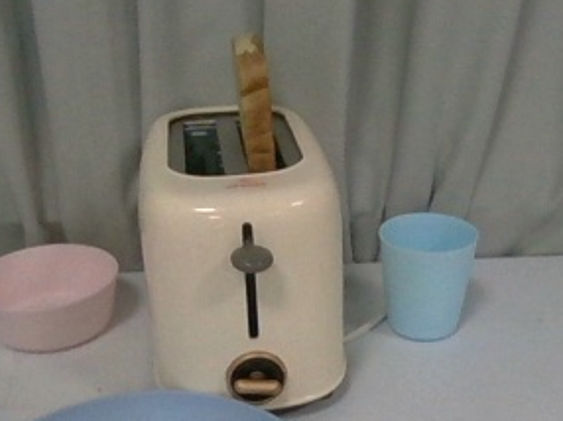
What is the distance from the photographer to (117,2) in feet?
2.048

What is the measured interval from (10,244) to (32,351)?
133 millimetres

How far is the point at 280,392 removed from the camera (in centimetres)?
50.4

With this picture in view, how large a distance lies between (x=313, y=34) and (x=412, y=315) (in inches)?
9.12

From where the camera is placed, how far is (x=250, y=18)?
636 mm

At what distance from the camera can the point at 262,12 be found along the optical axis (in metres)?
0.635

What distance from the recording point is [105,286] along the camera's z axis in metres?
0.628

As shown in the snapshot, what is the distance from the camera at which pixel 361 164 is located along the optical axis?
0.696m

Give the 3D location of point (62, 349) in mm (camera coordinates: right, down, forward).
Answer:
(-178, 112, 626)

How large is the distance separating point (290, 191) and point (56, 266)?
302 mm

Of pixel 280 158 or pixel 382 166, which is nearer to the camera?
pixel 280 158

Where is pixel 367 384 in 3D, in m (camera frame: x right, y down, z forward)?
(0.064, 0.130, 0.572)

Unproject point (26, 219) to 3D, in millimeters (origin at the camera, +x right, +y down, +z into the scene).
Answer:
(-224, 9, 696)

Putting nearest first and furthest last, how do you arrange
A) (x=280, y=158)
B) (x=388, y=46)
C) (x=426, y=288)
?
1. (x=280, y=158)
2. (x=426, y=288)
3. (x=388, y=46)

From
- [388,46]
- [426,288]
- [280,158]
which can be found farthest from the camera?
[388,46]

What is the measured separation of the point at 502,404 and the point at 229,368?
20.1 centimetres

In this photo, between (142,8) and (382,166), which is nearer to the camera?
(142,8)

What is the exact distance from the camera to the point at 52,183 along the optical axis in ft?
2.264

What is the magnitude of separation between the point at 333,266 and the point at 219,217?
0.086 meters

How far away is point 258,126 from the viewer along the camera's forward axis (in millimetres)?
541

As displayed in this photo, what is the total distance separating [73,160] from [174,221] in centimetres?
22.5

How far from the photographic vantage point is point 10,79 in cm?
64.0

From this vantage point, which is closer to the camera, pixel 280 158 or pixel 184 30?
pixel 280 158
